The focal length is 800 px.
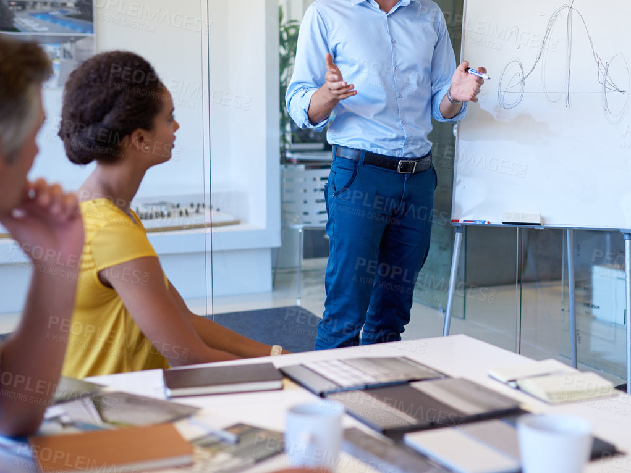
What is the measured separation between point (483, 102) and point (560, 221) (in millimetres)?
570

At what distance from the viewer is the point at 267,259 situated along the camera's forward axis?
455 centimetres

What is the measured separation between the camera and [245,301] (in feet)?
14.7

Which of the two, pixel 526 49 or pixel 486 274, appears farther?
pixel 486 274

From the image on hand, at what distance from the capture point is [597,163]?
9.84 ft

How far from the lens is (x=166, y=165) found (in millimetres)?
4110

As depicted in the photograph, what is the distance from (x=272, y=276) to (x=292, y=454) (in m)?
3.64

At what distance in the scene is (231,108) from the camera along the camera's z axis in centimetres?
423

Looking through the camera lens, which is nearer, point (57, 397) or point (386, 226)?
point (57, 397)

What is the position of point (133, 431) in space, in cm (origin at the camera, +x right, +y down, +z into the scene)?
(-25, 27, 116)

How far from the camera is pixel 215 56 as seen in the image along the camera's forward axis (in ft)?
13.5

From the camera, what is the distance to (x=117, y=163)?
1757 mm

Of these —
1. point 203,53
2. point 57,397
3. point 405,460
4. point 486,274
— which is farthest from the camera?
point 486,274

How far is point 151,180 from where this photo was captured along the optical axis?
4.10 m

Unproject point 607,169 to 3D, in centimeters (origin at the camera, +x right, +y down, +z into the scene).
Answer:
(112, -26, 298)

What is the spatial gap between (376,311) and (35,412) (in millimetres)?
1931

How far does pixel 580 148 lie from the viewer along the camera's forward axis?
9.93 feet

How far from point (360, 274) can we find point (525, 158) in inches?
32.8

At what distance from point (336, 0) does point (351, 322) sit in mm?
1192

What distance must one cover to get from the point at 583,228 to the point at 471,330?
61.9 inches

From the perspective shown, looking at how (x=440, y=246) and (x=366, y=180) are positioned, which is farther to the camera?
(x=440, y=246)

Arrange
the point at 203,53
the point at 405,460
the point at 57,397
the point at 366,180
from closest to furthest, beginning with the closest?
1. the point at 405,460
2. the point at 57,397
3. the point at 366,180
4. the point at 203,53

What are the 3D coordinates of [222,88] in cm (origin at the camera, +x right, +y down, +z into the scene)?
(-47, -76, 418)
